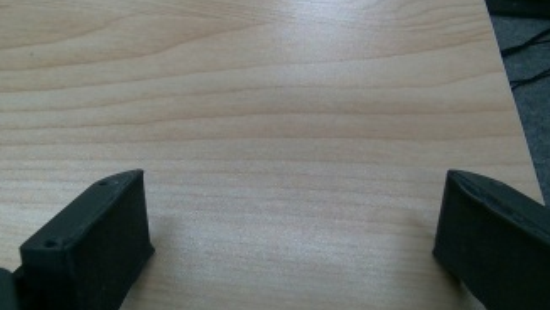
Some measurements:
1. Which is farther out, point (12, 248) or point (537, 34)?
point (537, 34)
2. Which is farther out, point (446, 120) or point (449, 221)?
point (446, 120)
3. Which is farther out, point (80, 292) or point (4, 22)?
point (4, 22)
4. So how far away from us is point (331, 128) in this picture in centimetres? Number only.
12.9
